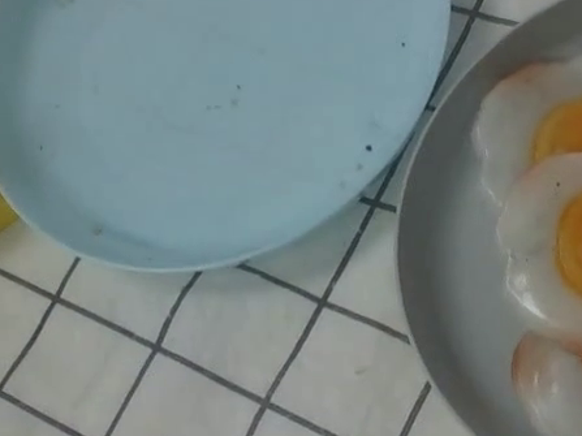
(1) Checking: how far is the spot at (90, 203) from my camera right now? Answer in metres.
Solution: 0.45
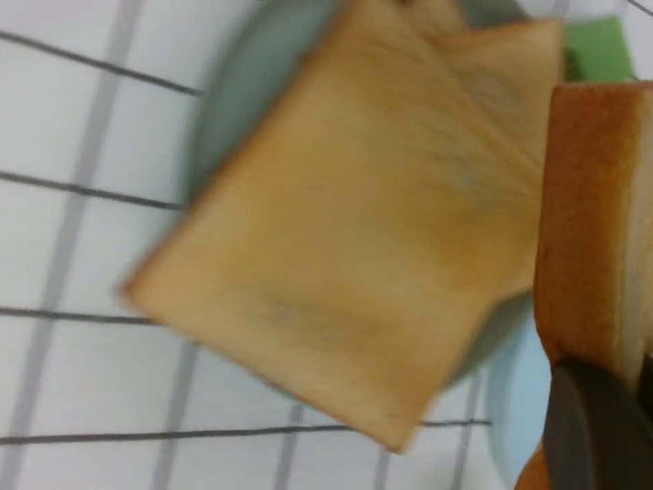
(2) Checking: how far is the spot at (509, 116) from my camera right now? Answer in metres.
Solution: 0.25
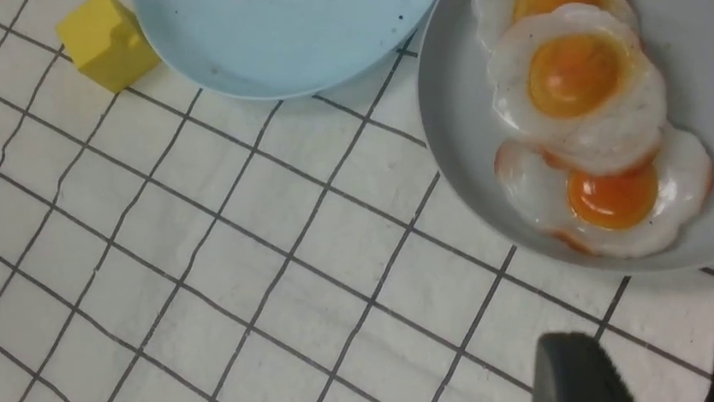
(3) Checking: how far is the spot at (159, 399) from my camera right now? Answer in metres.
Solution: 0.39
